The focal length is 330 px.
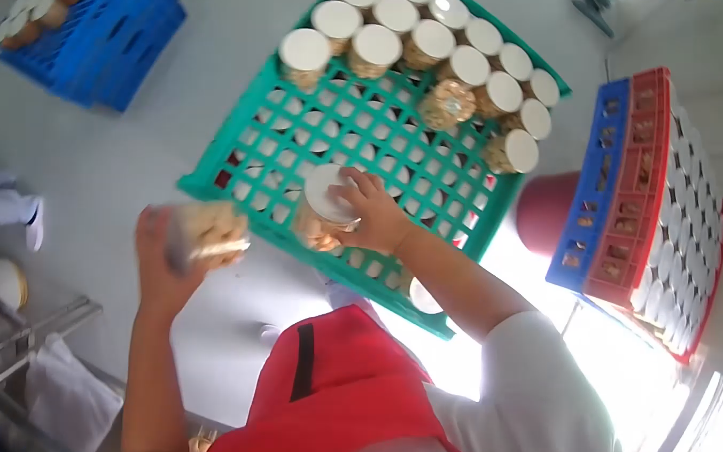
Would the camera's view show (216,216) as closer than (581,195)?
Yes

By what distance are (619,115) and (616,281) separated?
49.6 centimetres

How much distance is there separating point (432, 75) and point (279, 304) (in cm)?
86.8

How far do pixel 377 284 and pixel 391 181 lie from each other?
24.4 centimetres

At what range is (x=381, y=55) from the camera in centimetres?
62.3

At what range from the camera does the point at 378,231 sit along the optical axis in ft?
1.477

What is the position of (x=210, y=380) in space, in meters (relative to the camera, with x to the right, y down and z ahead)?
(-0.639, 0.657, 1.175)

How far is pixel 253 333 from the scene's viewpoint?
1.128 meters

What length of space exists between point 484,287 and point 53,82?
115.9 cm

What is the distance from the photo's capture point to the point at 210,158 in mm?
617

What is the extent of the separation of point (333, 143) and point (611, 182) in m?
0.703

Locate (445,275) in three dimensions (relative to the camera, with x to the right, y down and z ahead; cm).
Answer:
(11.2, 6.5, 42.1)

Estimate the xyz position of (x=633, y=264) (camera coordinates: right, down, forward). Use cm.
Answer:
(56.8, 7.1, 50.0)

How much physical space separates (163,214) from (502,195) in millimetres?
736

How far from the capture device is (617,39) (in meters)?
1.463

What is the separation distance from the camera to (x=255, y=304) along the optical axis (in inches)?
43.47

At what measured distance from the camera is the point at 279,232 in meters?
0.701

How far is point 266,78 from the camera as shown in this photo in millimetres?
651

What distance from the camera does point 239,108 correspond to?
63.4cm
